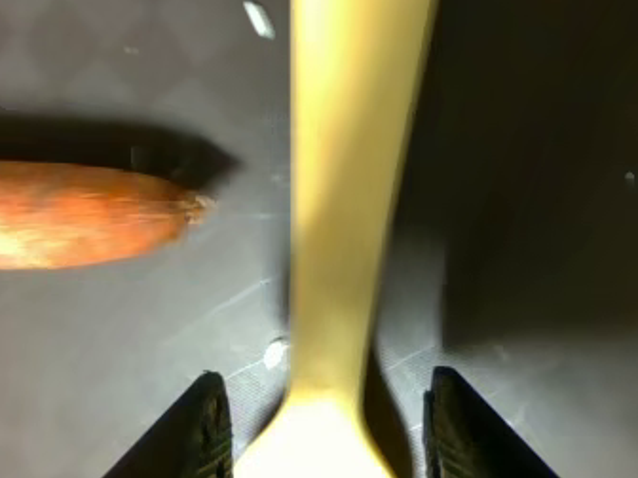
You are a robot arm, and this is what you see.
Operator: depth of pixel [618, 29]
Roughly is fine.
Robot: 9 cm
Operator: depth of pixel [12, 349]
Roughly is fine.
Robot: 13 cm
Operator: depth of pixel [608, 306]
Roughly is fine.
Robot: 10 cm
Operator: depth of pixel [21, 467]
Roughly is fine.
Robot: 14 cm
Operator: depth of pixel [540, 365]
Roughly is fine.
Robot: 11 cm
